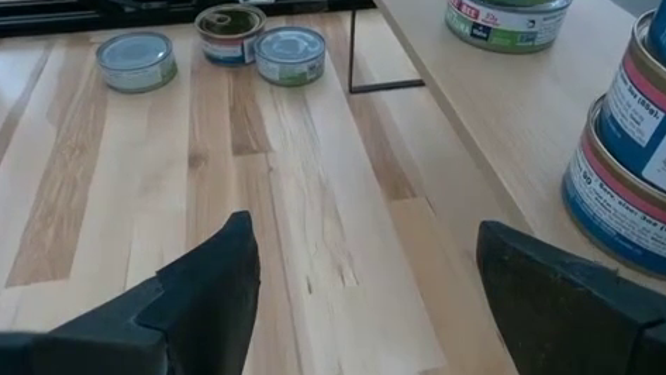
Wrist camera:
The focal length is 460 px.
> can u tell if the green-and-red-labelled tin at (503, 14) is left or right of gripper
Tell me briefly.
Right, no doubt.
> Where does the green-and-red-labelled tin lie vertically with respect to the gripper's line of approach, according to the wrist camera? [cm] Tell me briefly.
About 4.1cm up.
